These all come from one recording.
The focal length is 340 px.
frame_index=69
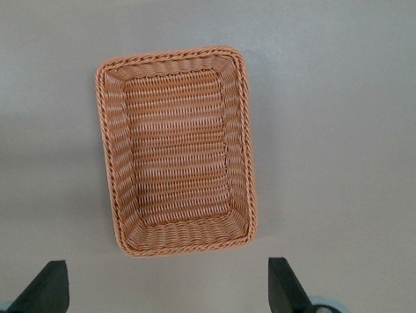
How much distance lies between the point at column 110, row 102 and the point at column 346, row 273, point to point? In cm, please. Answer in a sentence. My estimate is 54.9 cm.
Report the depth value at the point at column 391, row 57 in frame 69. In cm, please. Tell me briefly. Depth: 60.9 cm.
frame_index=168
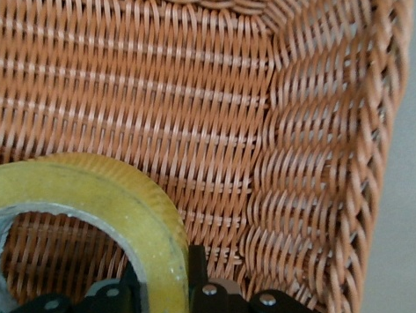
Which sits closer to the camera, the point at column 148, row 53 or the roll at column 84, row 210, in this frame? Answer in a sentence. That would be the roll at column 84, row 210.
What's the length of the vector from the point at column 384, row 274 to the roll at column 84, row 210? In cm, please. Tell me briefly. Roughly 18.3 cm in a straight line.
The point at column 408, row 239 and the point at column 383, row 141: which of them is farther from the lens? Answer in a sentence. I'd go with the point at column 408, row 239.
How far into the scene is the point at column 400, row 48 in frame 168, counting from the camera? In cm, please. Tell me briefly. Around 14.0 cm.
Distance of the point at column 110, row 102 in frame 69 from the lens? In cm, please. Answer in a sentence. The camera is 56.0 cm from the point at column 110, row 102 in frame 69.
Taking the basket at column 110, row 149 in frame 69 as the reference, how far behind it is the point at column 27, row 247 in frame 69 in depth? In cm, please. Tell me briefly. 8.9 cm behind.
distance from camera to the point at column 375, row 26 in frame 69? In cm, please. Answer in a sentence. I'd estimate 59.7 cm.
